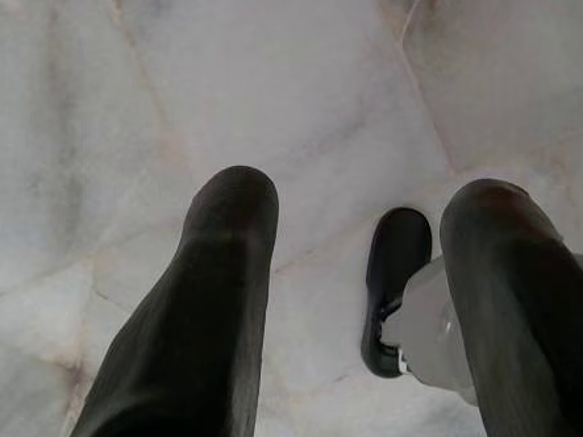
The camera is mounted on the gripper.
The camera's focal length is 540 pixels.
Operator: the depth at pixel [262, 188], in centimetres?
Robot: roughly 10.6 cm
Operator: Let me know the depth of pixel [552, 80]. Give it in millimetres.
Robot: roughly 624 mm
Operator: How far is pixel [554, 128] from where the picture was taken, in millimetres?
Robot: roughly 627 mm
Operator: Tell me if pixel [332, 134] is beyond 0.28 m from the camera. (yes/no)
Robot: yes
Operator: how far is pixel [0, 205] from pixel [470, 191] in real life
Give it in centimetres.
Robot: roughly 68.3 cm
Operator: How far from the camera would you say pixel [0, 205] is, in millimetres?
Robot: roughly 667 mm
